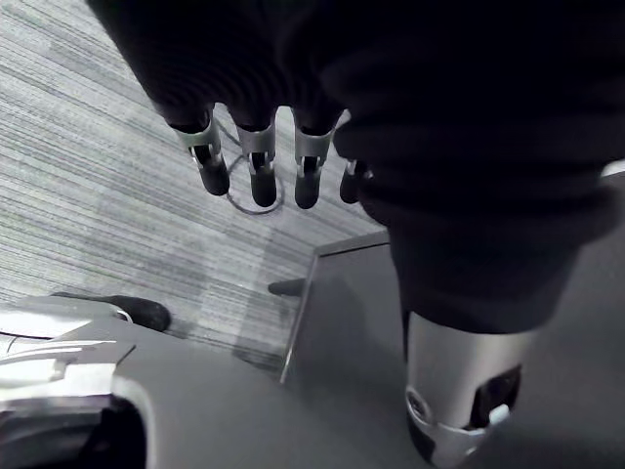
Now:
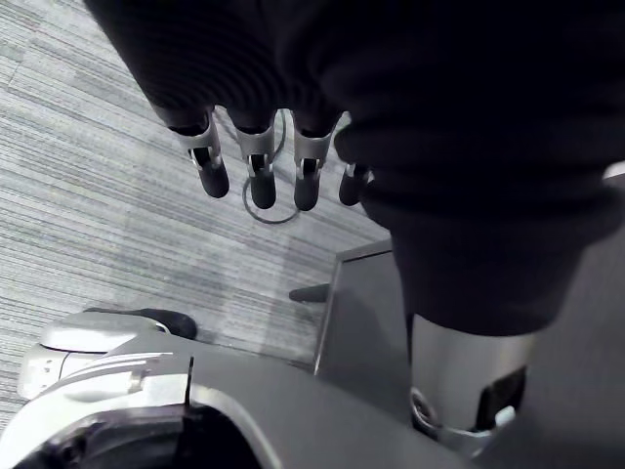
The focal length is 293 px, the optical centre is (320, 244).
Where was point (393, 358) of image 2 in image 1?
[363, 355]
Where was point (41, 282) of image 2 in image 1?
[5, 263]
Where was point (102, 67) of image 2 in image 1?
[80, 40]
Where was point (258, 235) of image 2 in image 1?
[239, 226]
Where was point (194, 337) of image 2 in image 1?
[167, 326]
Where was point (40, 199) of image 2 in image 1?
[8, 176]
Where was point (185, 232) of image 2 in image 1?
[161, 218]
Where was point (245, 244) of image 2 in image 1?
[225, 234]
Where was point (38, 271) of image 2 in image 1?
[3, 251]
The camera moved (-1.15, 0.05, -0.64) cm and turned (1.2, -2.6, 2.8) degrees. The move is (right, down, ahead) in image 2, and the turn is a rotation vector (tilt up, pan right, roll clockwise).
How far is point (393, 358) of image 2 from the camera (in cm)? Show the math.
Same point in image 1: (363, 355)
Lens distortion: small
Without the rotation = (363, 355) rotated by (-1.2, 2.6, -2.8) degrees = (383, 360)
Parallax in x = 383 - 393 = -10 px
Pixels from centre = 383 - 320 = 63 px
Depth = (focal length * move right - pixels from centre * move ahead) / parallax = (293 * (-1.15) - 63 * (-0.64)) / (-10) = (-336.95 - (-40.32)) / (-10) = -296.63 / (-10) = 29.7 cm
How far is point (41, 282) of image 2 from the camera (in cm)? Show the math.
Same point in image 1: (5, 263)
Lens distortion: small
Without the rotation = (5, 263) rotated by (-1.2, 2.6, -2.8) degrees = (33, 283)
Parallax in x = 33 - 41 = -8 px, too small to triangulate
Estimated depth ≈ 48.3 cm
